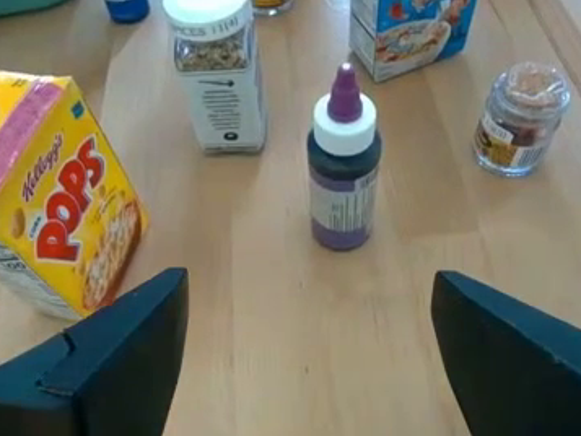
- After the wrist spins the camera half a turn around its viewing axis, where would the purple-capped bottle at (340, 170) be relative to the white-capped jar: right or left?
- left
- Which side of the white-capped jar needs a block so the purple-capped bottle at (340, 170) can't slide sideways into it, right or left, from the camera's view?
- right
